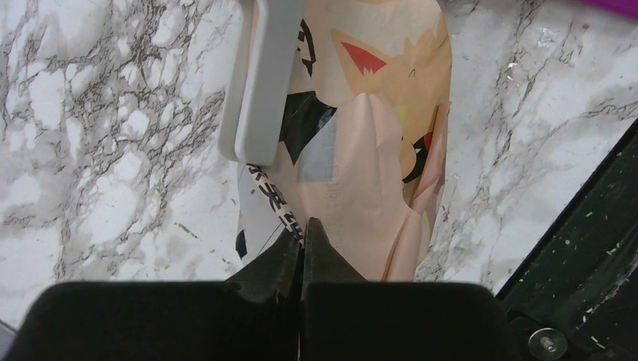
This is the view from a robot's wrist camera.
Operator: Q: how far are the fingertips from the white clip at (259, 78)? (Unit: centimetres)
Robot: 6.7
